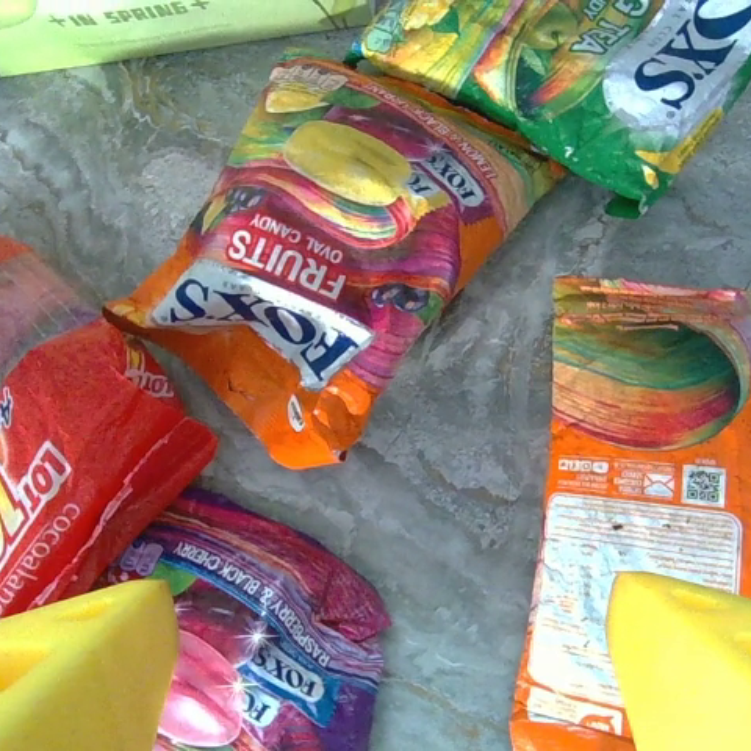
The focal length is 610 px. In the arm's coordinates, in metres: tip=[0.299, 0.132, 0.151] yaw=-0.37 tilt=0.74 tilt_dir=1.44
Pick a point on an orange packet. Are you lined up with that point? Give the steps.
Orange packet: pixel (697, 470)
Where the gripper would land if lowered straight down: (471, 572)
Gap right in the image ≈ 0.072 m
Gap up in the image ≈ 0.030 m
Image right, in the arm's axes = (cos(yaw), sin(yaw)) = (cos(-0.37), sin(-0.37)) = (0.932, -0.362)
Image up, in the arm's axes = (-sin(yaw), cos(yaw)) = (0.362, 0.932)
Move = gap right · image right + gap up · image up = 0.072 · (0.932, -0.362) + 0.030 · (0.362, 0.932) = (0.078, 0.002) m
Target = tip + move = (0.299, 0.132) + (0.078, 0.002) = (0.377, 0.134) m
Distance to move = √(0.078² + 0.002²) = 0.078 m
Lined up (within 0.02 m)? 0.078 ≥ 0.02, so no
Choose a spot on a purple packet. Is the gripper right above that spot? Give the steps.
Purple packet: pixel (258, 642)
Where the gripper would land if lowered straight down: (471, 572)
Gap right in the image ≈ -0.065 m
Gap up in the image ≈ -0.020 m
Image right, in the arm's axes = (cos(yaw), sin(yaw)) = (cos(-0.37), sin(-0.37)) = (0.932, -0.362)
Image up, in the arm's axes = (-sin(yaw), cos(yaw)) = (0.362, 0.932)
Move = gap right · image right + gap up · image up = -0.065 · (0.932, -0.362) + (-0.020) · (0.362, 0.932) = (-0.068, 0.005) m
Target = tip + move = (0.299, 0.132) + (-0.068, 0.005) = (0.231, 0.137) m
Distance to move = √((-0.068)² + 0.005²) = 0.068 m
Lined up (within 0.02 m)? 0.068 ≥ 0.02, so no
